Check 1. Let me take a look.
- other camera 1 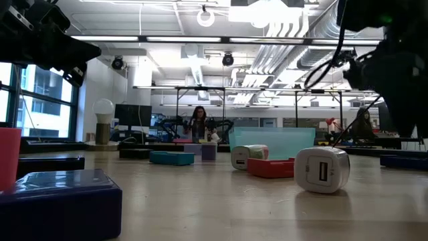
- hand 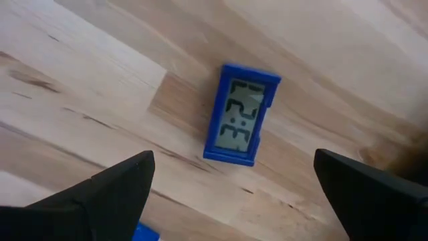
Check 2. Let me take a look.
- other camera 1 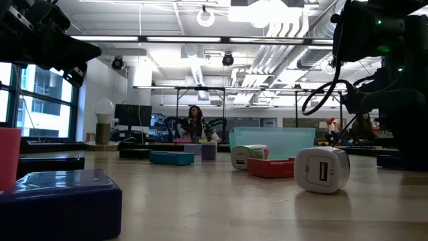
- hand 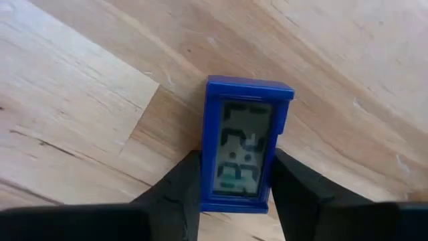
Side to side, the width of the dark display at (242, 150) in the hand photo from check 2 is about 0.8 in.
